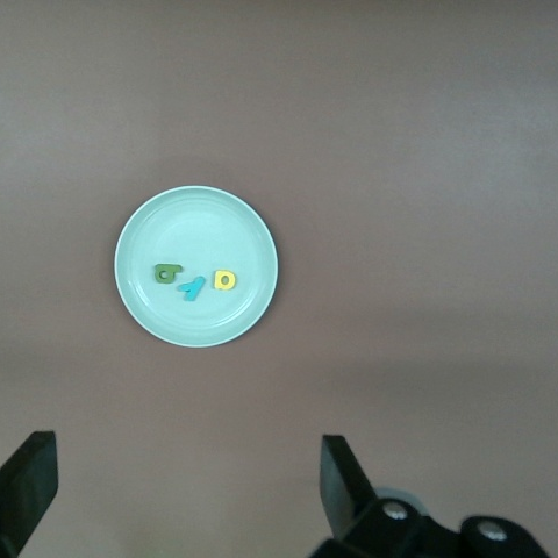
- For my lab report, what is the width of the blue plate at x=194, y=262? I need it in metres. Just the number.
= 0.198
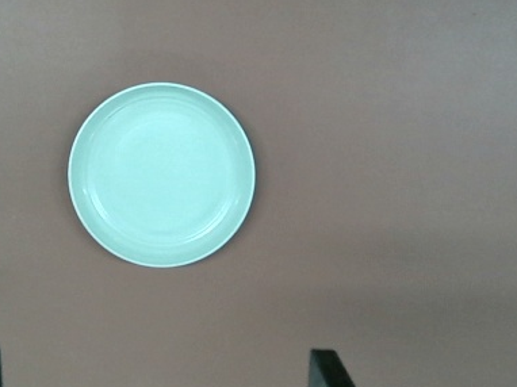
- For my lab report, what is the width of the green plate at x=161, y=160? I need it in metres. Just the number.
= 0.199
